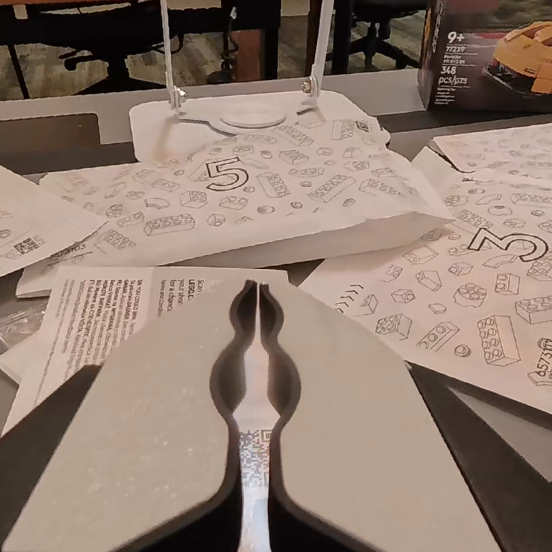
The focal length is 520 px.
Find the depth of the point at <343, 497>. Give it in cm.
It's roughly 6.9 cm from the lens.

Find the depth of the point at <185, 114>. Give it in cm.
It's roughly 50.9 cm from the lens.

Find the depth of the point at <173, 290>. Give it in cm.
It's roughly 27.4 cm from the lens.

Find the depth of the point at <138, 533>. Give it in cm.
It's roughly 6.2 cm from the lens.

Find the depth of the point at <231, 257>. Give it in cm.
It's roughly 29.5 cm from the lens.

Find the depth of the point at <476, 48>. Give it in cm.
It's roughly 50.8 cm from the lens.

